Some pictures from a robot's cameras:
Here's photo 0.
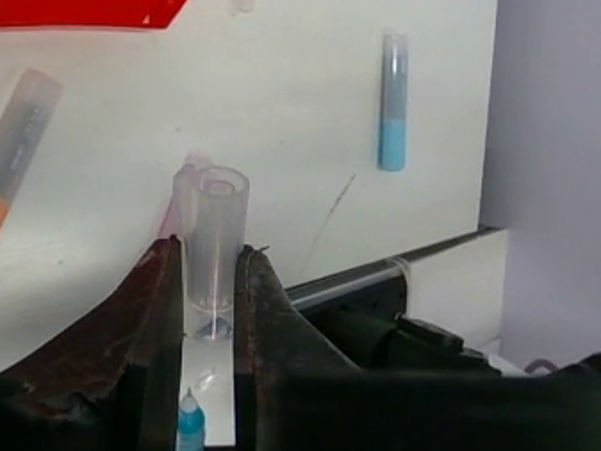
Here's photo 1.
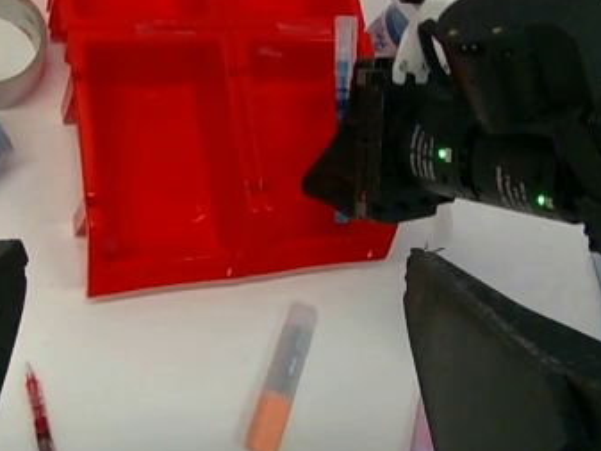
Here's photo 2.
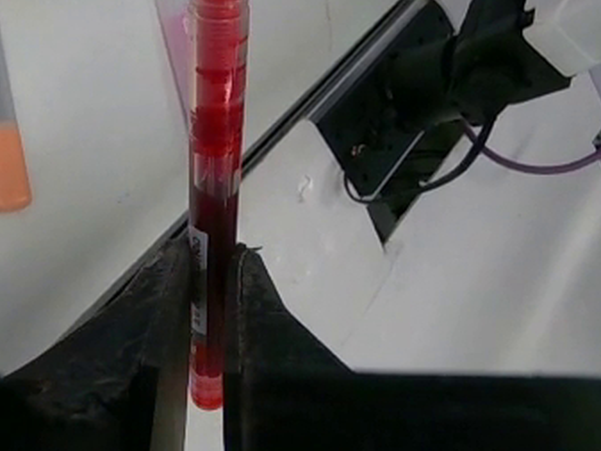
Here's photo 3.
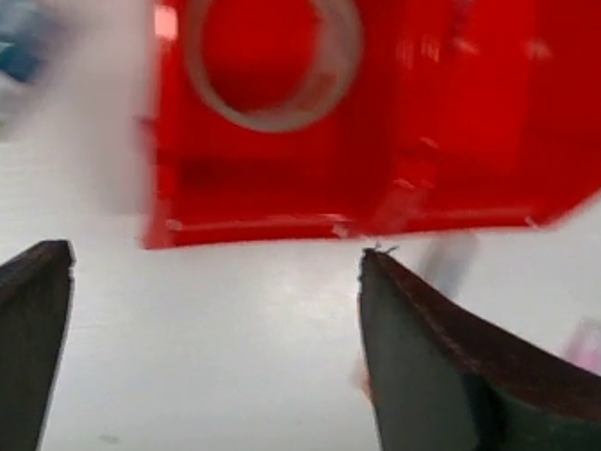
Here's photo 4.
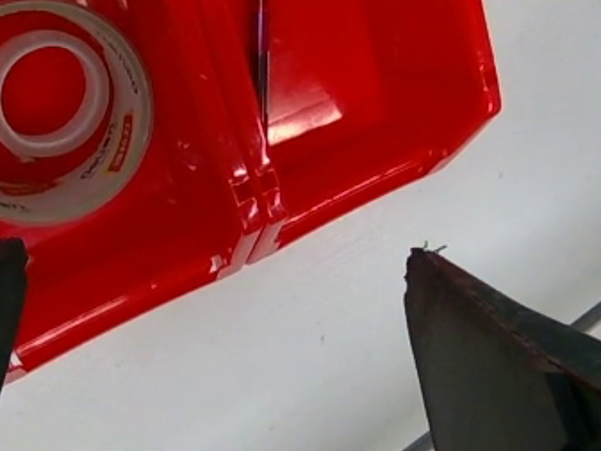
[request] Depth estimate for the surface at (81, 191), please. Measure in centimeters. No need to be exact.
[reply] 28 centimetres
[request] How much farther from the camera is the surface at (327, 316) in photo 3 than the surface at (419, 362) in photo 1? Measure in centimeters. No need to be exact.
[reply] 28 centimetres
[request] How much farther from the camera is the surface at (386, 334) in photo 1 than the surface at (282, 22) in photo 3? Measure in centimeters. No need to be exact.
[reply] 23 centimetres
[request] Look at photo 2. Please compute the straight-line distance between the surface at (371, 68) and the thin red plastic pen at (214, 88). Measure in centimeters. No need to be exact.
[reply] 46 centimetres
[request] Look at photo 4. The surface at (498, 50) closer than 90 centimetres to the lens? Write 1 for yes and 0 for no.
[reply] 1
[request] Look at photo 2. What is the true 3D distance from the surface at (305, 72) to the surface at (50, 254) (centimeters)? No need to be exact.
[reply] 24 centimetres
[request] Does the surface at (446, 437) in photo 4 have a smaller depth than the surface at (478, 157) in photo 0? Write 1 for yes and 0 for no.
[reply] 1
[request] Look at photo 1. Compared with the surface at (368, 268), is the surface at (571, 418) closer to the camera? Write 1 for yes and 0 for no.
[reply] 1
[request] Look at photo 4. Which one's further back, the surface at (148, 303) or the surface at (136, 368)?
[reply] the surface at (136, 368)
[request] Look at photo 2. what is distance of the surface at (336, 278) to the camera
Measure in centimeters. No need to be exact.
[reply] 52 centimetres
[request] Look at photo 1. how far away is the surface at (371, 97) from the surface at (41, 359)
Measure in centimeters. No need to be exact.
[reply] 29 centimetres
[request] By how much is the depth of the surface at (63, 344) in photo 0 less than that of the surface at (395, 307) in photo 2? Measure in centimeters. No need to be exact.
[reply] 47 centimetres
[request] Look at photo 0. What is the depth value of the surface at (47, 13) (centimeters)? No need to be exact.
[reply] 34 centimetres
